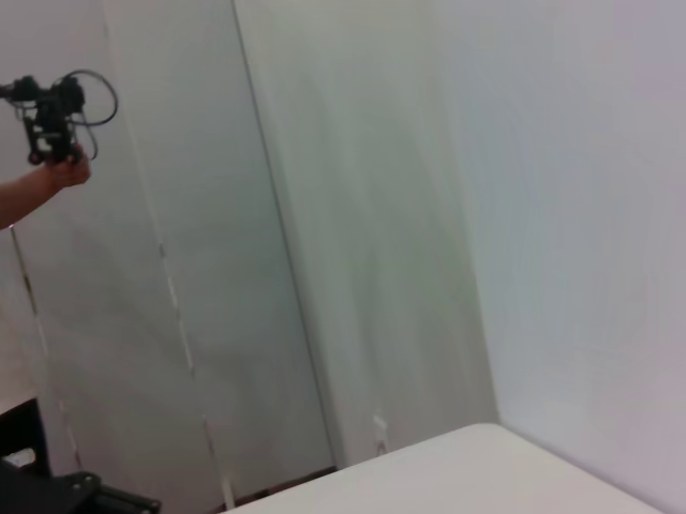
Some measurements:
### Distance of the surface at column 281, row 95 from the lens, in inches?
57.7in

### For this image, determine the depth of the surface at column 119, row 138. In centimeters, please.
164.8cm

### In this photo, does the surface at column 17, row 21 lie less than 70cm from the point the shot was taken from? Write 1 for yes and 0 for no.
0

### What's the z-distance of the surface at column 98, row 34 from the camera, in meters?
1.582m

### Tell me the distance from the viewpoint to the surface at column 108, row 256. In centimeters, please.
168.4cm

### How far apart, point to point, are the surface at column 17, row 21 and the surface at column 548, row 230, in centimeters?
142.2cm

